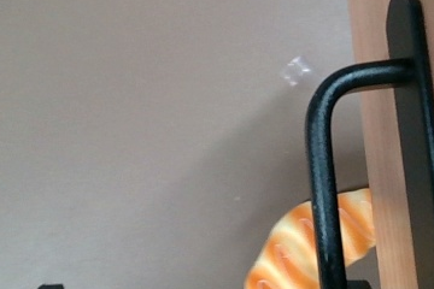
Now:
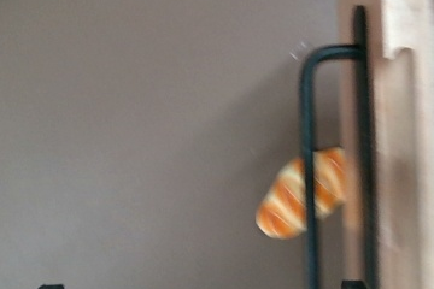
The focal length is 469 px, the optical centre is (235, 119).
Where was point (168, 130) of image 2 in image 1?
[130, 177]
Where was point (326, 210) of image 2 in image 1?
hidden
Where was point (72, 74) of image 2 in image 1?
[11, 108]
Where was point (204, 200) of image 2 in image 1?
[178, 267]
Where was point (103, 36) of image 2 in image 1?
[48, 61]
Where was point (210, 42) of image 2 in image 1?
[181, 64]
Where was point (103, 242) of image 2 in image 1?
out of view
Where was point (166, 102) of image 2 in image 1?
[128, 141]
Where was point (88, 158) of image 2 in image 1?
[30, 215]
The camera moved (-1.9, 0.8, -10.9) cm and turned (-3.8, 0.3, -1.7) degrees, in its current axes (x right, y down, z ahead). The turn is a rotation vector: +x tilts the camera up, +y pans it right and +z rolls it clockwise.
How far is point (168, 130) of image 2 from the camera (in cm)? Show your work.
Match in image 1: (130, 177)
Lens distortion: small
Corrected for the turn = (130, 177) rotated by (3.8, -0.3, 1.7) degrees = (127, 143)
Parallax in x = 127 - 168 = -41 px
Pixels from centre = 127 - 235 = -108 px
Depth = (focal length · move right - pixels from centre · move ahead) / parallax = (469 · (-1.9) - (-108) · (-10.9)) / (-41) = (-891.1 - 1177.2) / (-41) = -2068.3 / (-41) = 50.4 cm
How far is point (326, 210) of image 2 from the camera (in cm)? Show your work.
Match in image 1: hidden, so can't triangulate
Depth ≈ 47.0 cm
